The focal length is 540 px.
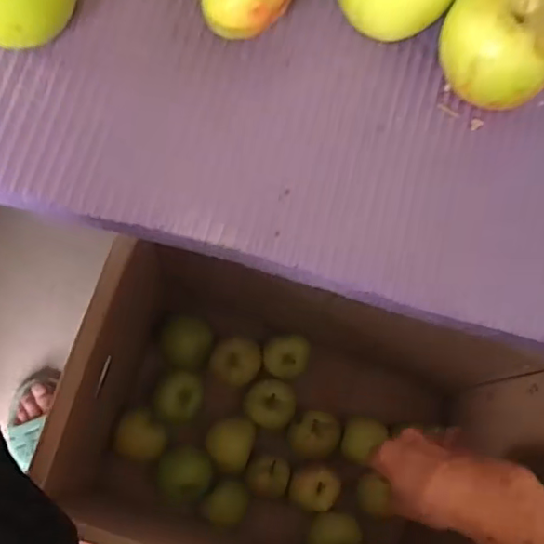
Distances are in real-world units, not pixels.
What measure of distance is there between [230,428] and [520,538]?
38.7 centimetres

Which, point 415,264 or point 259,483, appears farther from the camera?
point 259,483

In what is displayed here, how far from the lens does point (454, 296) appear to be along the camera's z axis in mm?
279

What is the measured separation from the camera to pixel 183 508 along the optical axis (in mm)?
578

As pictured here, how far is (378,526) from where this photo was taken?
609mm

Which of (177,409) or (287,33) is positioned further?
(177,409)

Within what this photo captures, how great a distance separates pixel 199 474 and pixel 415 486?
1.042 feet

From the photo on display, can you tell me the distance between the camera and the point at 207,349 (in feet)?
2.121

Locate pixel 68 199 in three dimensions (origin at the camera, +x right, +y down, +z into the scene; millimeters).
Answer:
(-98, -31, 275)

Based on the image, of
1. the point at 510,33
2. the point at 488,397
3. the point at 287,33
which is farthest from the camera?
the point at 488,397

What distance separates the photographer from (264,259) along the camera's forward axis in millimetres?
269

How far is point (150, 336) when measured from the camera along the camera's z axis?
25.95 inches

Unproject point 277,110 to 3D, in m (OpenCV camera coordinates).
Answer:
(0.003, -0.078, 0.307)

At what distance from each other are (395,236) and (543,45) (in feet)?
0.347

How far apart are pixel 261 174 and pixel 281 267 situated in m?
0.050

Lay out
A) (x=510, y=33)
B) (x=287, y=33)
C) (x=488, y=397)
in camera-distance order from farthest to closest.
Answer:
(x=488, y=397) → (x=287, y=33) → (x=510, y=33)

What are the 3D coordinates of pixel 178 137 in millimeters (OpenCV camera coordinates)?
(-47, -62, 292)

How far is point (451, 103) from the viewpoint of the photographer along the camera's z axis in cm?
32.3

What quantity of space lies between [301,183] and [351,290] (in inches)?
2.38

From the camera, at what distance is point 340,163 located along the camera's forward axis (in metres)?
0.299

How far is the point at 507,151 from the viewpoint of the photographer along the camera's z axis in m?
0.319

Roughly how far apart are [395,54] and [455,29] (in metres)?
0.040

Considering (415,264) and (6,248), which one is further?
(6,248)
